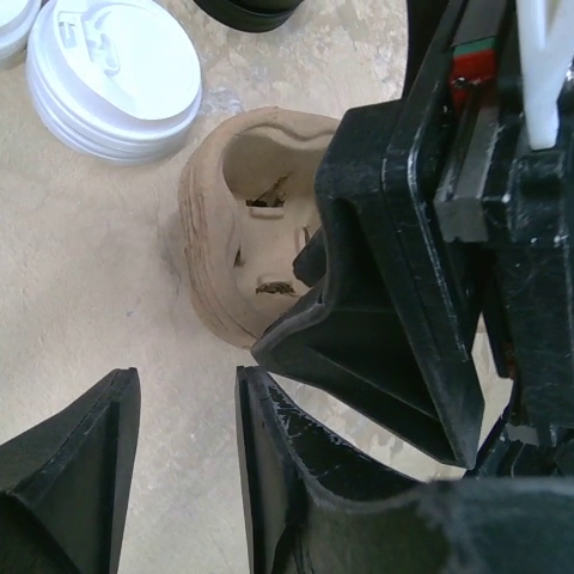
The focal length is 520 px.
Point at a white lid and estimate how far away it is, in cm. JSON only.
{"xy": [114, 66], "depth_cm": 24.8}
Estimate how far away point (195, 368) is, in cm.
27.0
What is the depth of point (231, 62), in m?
0.31
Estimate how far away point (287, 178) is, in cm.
25.6
